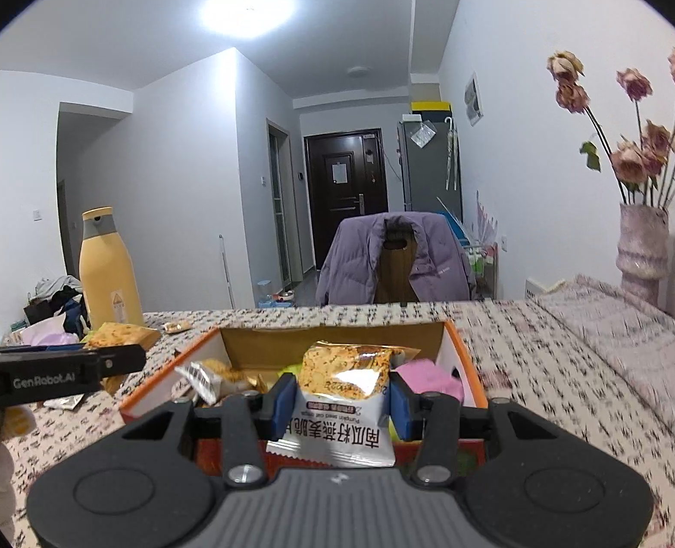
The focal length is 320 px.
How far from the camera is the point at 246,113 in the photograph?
9.123 ft

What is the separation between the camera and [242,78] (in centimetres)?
264.4

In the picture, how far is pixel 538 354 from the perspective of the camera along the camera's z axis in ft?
1.30

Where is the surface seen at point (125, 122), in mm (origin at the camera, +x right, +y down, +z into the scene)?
(-2335, -1744, 2700)

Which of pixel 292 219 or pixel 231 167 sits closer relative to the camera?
pixel 231 167

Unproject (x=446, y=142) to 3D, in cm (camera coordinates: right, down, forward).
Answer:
(101.9, -126.5, 274.0)

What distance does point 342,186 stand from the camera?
4.65m

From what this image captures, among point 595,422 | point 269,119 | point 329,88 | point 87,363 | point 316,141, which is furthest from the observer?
point 316,141

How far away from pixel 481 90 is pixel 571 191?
1.22 meters

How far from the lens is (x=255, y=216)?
3.01 metres

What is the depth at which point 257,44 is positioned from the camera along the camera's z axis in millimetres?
2505

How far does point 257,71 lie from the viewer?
2.99m

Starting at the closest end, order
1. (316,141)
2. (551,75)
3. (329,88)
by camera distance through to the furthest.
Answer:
(551,75)
(329,88)
(316,141)

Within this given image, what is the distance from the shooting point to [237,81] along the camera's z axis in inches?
99.91

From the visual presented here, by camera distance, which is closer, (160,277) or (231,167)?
(231,167)

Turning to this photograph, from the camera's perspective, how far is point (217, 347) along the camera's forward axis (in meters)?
0.43

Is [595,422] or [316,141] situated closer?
[595,422]

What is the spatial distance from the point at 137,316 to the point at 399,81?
427.7 cm

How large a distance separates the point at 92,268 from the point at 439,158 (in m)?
2.90

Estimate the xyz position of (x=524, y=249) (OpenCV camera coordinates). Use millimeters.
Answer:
(934, -142, 1416)

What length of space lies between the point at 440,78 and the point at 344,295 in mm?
3024

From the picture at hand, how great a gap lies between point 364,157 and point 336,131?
1.913 feet

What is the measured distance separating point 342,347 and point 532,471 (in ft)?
0.35
